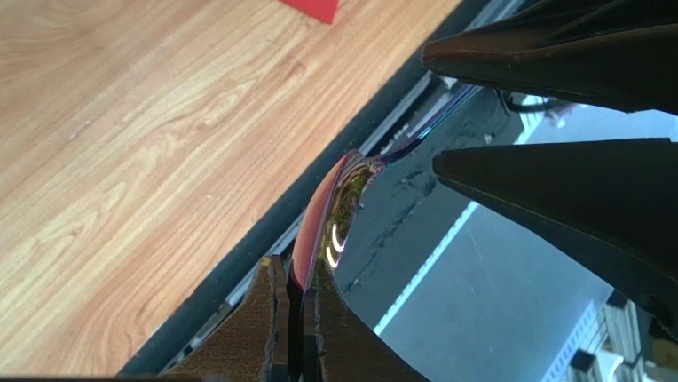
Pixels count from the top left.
**Question:** Tell me how far into the scene the spot at (x=247, y=202) sits, measured from the camera. Report lengths in mm. Digits only.
**Answer:** 349

**Question:** From the camera's point of view, which is nearer: the spot at (x=177, y=117) or the spot at (x=252, y=313)?
**Answer:** spot at (x=252, y=313)

**Question:** Please tell me the depth of the spot at (x=468, y=37) as seen from the camera. Report lengths in mm. Digits only.
**Answer:** 171

